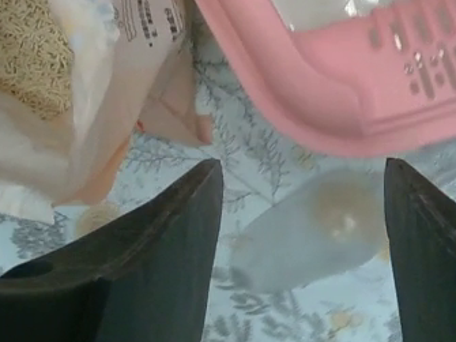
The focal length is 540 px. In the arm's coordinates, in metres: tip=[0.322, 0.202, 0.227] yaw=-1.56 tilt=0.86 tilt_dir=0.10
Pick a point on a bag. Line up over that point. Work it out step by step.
Bag: pixel (12, 89)
Spot straight below the gripper: (331, 135)
Gap right in the picture: about -0.173 m
Gap up in the picture: about 0.023 m
Picture right, in the arm's axes = (cos(yaw), sin(yaw)) = (cos(-1.56), sin(-1.56)) = (0.011, -1.000)
Picture up, in the arm's axes = (-sin(yaw), cos(yaw)) = (1.000, 0.011)
Move = gap right * picture right + gap up * picture up = -0.173 * (0.011, -1.000) + 0.023 * (1.000, 0.011) = (0.021, 0.173) m
New position = tip + move = (0.322, 0.202) + (0.021, 0.173) = (0.343, 0.375) m
Length of the move = sqrt(0.021^2 + 0.173^2) = 0.174 m
Lined up before moving (within 0.02 m)? 0.174 >= 0.02, so no
